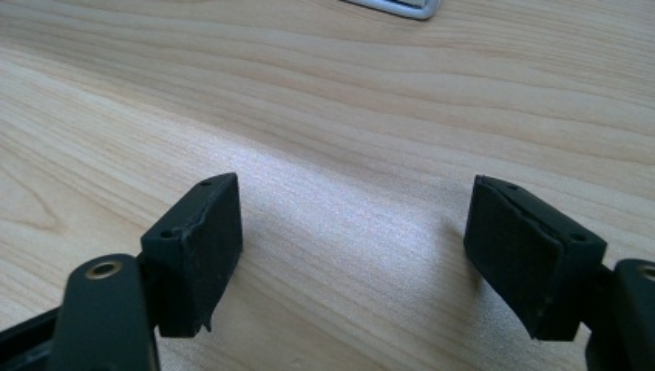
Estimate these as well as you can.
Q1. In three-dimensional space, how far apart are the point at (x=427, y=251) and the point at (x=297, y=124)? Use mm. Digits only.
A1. 64

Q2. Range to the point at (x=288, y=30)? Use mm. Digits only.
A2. 152

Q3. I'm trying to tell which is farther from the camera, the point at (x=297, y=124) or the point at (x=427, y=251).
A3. point at (x=297, y=124)

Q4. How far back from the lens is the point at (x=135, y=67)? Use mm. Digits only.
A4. 140

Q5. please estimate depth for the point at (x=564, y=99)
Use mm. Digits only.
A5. 134

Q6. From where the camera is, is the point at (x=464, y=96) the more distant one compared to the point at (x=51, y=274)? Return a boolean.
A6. True

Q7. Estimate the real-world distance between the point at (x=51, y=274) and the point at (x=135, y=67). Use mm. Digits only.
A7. 86

